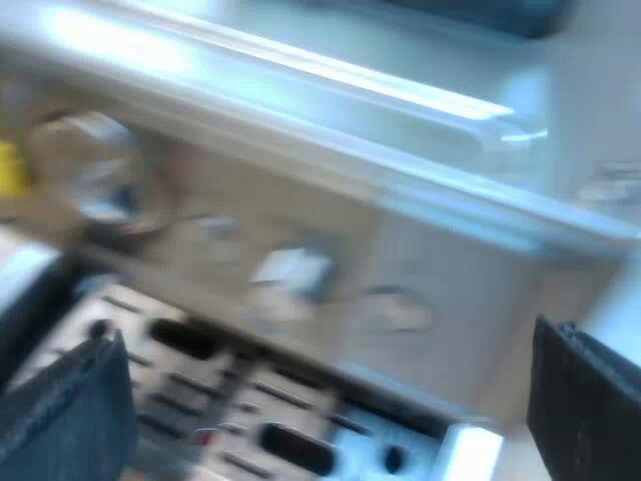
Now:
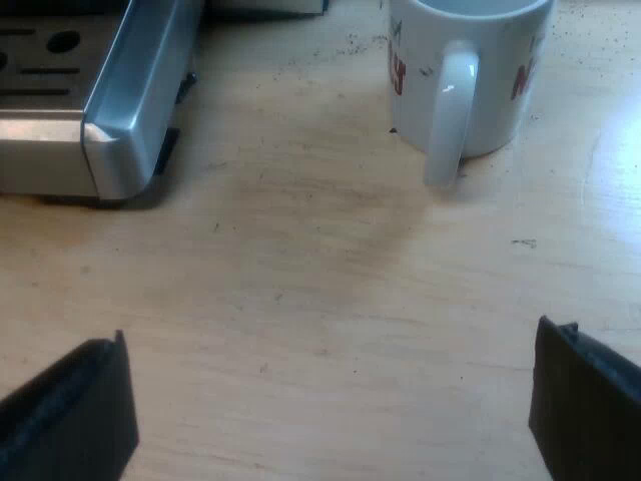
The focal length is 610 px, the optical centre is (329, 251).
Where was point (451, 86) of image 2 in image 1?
out of view
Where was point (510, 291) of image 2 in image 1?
out of view
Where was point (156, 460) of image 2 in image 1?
out of view
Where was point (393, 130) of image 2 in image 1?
out of view
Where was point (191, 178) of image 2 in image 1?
out of view
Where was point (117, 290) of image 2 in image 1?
out of view
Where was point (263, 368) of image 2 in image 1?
out of view
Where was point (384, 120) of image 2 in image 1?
out of view
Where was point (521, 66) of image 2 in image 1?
out of view
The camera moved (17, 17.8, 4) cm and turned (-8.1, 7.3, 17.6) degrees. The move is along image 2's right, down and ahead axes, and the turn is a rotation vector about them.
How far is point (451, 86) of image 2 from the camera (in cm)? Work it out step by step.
Match in image 1: out of view, so can't triangulate
Estimated depth ≈ 27.1 cm
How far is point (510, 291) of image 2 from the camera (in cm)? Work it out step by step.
Match in image 1: out of view, so can't triangulate
Estimated depth ≈ 30.4 cm
